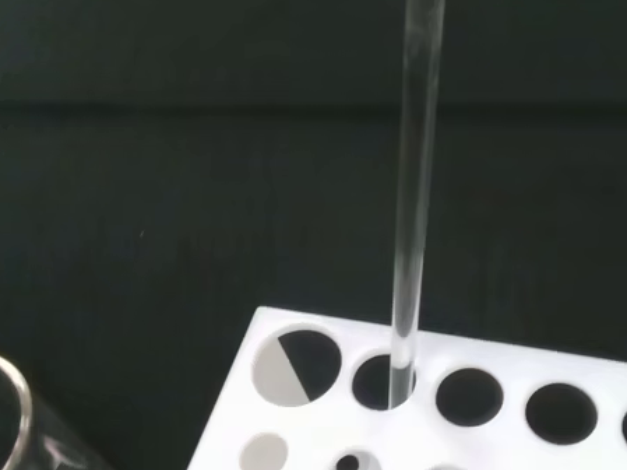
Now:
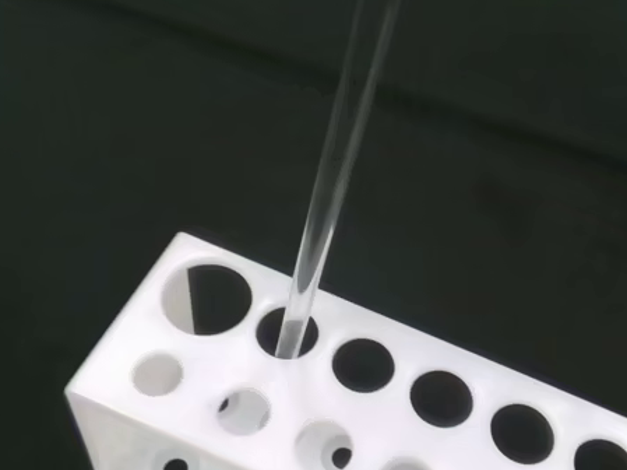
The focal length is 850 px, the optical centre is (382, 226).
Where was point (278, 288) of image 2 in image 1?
[365, 339]
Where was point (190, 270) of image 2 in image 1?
[280, 340]
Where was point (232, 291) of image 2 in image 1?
[323, 352]
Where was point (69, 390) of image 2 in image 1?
out of view
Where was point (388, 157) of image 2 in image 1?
[466, 172]
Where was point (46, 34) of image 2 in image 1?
[118, 148]
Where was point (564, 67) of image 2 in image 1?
out of view
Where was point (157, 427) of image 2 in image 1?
out of view
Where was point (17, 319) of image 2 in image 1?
[144, 427]
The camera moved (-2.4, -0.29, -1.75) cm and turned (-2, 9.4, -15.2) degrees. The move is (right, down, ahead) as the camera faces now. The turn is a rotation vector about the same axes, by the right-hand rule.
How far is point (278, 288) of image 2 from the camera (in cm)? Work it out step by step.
Same point in image 1: (365, 339)
Lens distortion: small
With the camera's turn undone = (365, 339) rotated by (2, -9.4, 15.2) degrees = (200, 284)
Parallax in x = 200 − 278 = -78 px
Pixels from centre = 200 − 382 = -182 px
Depth = (focal length × move right − pixels from centre × move ahead) / parallax = (850 × (-2.4) − (-182) × (-1.75)) / (-78) = (-2040 − 318.5) / (-78) = -2358.5 / (-78) = 30.2 cm
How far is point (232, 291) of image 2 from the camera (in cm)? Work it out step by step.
Same point in image 1: (323, 352)
Lens distortion: small
With the camera's turn undone = (323, 352) rotated by (2, -9.4, 15.2) degrees = (154, 286)
Parallax in x = 154 − 232 = -78 px
Pixels from centre = 154 − 382 = -228 px
Depth = (focal length × move right − pixels from centre × move ahead) / parallax = (850 × (-2.4) − (-228) × (-1.75)) / (-78) = (-2040 − 399) / (-78) = -2439 / (-78) = 31.3 cm
